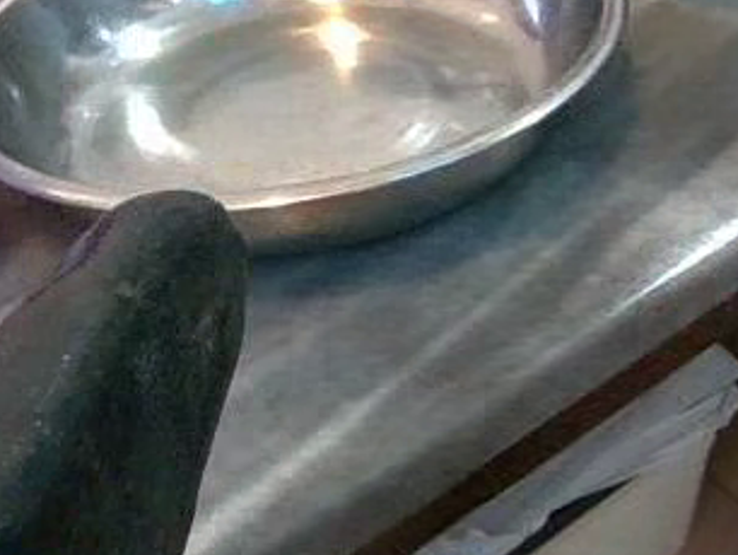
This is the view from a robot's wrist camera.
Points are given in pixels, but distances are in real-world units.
spatial distance the spot at pixel <481, 365> to the spot at pixel <34, 174>: 0.097 metres
the spot at pixel <25, 34> to the spot at pixel <78, 476> straight line: 0.212 metres
estimated 3D distance, the spot at pixel <61, 153> to the spot at pixel <338, 211>: 0.081 metres
the spot at pixel <705, 401> camera range: 0.744 metres
farther object (the spot at pixel <338, 211> | the spot at pixel <25, 34>): the spot at pixel <25, 34>
camera depth of the spot at pixel <481, 365>: 0.188 metres
greater camera distance (the spot at pixel <34, 174>, the spot at pixel <61, 153>): the spot at pixel <61, 153>
